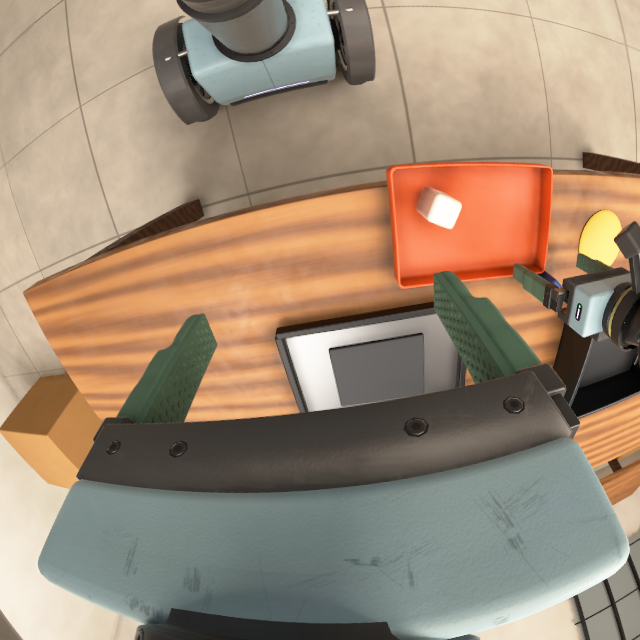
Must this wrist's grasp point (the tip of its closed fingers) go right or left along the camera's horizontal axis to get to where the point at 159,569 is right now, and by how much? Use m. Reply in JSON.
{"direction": "left", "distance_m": 0.026}

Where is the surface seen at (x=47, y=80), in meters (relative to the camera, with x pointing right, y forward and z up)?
(-1.163, 0.745, 1.023)

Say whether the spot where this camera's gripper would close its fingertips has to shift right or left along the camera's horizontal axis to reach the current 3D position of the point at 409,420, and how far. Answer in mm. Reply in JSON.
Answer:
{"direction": "right", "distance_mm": 18}

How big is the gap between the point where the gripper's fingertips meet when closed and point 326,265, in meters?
0.267

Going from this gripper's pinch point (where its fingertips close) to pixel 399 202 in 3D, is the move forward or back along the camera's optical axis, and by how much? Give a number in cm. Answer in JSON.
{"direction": "forward", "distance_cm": 21.0}

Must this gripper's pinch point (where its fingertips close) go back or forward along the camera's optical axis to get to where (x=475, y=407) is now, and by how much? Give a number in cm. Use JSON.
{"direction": "back", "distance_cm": 9.5}

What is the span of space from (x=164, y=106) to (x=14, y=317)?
5.206 ft

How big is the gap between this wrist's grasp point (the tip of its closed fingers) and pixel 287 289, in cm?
28.2

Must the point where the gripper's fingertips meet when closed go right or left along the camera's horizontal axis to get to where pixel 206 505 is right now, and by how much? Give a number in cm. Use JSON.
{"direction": "left", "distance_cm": 2.0}

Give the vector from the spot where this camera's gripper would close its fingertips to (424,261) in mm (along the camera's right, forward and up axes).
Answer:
(137, 249, 72)

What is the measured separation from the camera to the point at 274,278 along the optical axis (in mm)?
421

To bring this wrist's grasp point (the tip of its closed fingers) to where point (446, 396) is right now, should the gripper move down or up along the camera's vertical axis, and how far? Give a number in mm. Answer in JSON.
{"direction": "down", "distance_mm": 20}

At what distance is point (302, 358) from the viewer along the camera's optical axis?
47.8 centimetres

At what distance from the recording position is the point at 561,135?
88.5cm

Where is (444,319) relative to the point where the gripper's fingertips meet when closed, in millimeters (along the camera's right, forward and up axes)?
(55, -20, -4)

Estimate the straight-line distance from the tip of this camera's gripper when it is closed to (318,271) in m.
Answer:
0.269

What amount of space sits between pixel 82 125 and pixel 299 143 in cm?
91.2

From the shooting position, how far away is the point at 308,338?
0.460 metres

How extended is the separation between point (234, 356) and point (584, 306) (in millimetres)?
468

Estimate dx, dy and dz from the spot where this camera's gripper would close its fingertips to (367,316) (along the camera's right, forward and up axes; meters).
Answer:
(0.064, 0.272, 0.000)
